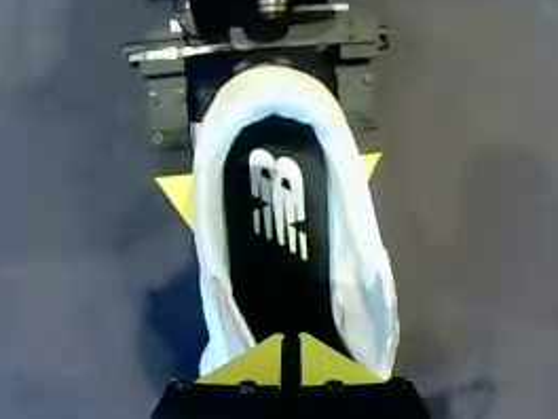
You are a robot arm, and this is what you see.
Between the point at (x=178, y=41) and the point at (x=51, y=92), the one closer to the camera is the point at (x=178, y=41).
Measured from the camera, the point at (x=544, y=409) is 30.5 centimeters away.
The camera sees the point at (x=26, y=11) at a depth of 25.7 centimeters.
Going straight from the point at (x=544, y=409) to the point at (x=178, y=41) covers 38.9 centimeters.
